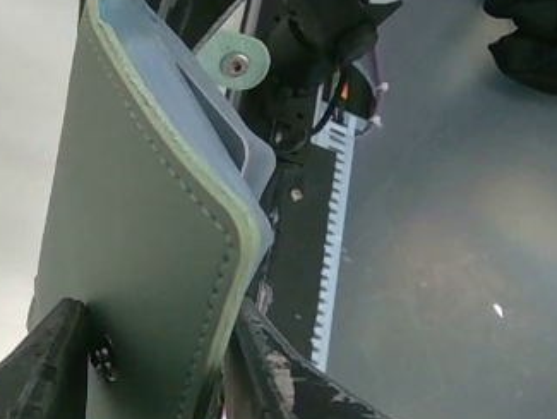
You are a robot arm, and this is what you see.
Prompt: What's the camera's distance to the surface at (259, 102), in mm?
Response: 675 millimeters.

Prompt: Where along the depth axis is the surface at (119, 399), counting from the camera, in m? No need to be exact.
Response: 0.14 meters.

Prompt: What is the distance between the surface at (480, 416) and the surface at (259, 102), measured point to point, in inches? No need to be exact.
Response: 13 inches.

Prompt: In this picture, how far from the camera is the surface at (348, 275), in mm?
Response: 655 millimeters.

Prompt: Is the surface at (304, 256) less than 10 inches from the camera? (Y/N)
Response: N.

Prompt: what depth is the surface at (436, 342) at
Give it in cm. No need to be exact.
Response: 67 centimeters.

